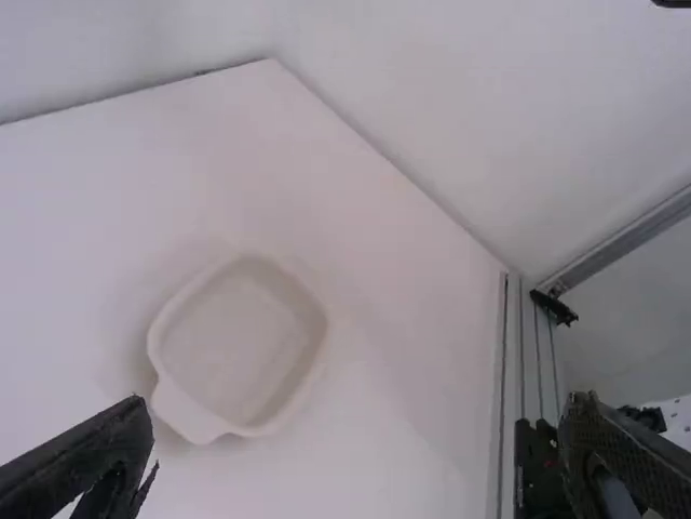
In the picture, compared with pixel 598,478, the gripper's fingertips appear higher.
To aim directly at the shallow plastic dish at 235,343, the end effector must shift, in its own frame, down.
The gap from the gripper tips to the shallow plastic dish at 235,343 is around 35.3 cm.
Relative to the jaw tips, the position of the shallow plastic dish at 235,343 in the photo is higher.
